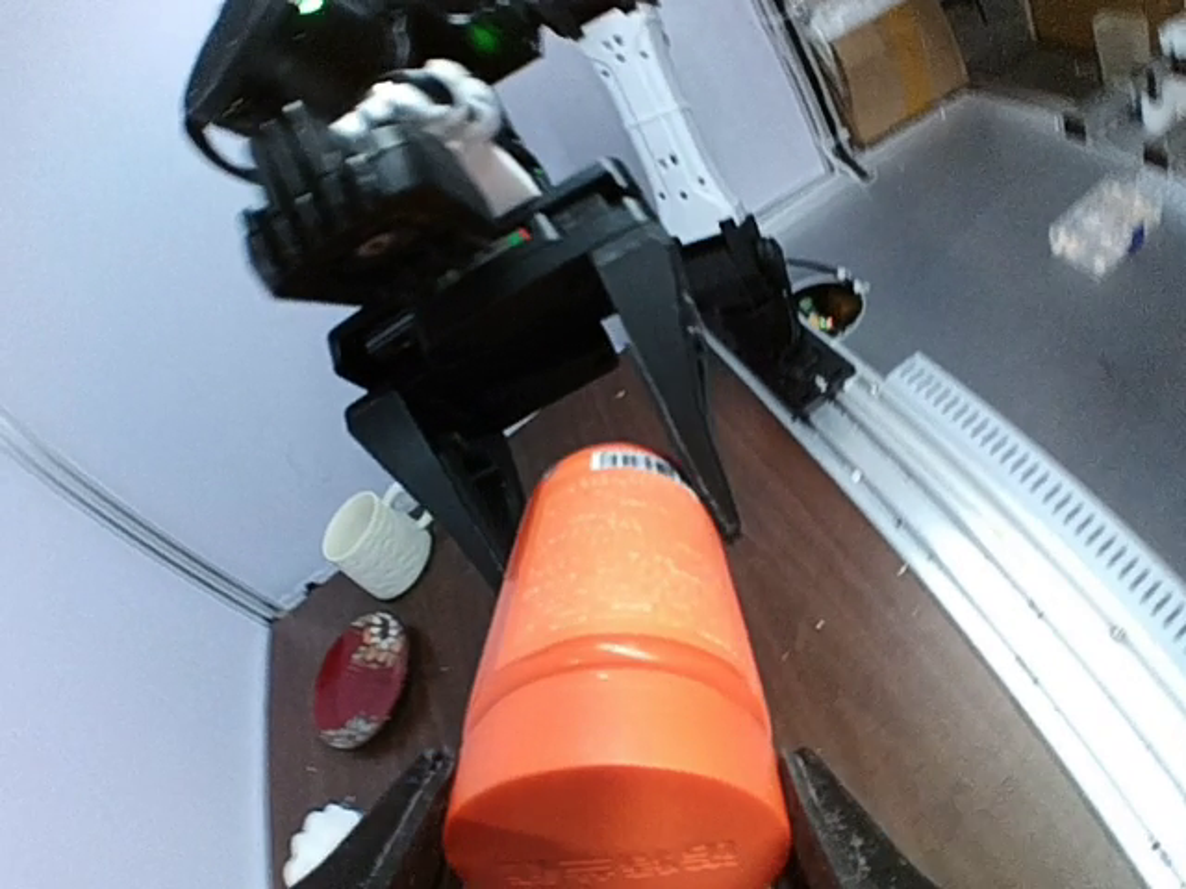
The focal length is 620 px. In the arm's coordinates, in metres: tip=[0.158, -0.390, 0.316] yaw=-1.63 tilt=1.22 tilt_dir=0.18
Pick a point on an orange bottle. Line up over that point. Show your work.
Orange bottle: pixel (619, 763)
Where the gripper would land: (616, 787)
Offset right in the picture: about 0.016 m
Offset up in the picture: about -0.003 m
Picture right, in the arm's axes = (cos(yaw), sin(yaw)) = (cos(-1.63), sin(-1.63)) = (-0.059, -0.998)
Picture up, in the arm's axes = (-sin(yaw), cos(yaw)) = (0.998, -0.059)
Move = offset right * picture right + offset up * picture up = 0.016 * (-0.059, -0.998) + (-0.003) * (0.998, -0.059) = (-0.004, -0.016) m
Target = tip + move = (0.158, -0.390) + (-0.004, -0.016) = (0.154, -0.406) m
Distance to move = sqrt((-0.004)^2 + (-0.016)^2) = 0.016 m
Lined up to begin with (within 0.02 m)? 0.016 < 0.02, so yes
